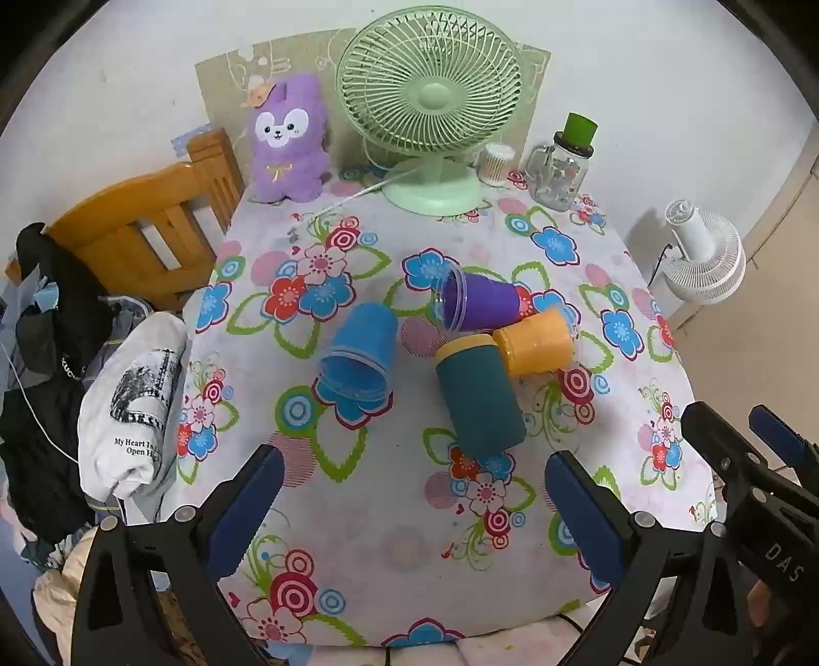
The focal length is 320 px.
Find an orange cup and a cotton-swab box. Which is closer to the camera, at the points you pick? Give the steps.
Orange cup: at (535, 344), depth ~ 30.1 cm
Cotton-swab box: at (497, 164), depth ~ 47.5 cm
Depths: 30.1 < 47.5
Closer: orange cup
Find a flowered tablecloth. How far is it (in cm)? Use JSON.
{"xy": [389, 538], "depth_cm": 26.5}
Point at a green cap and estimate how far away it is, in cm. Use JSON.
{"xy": [580, 130], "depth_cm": 35.3}
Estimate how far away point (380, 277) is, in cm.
40.0
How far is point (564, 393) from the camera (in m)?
0.340
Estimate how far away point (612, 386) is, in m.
0.346
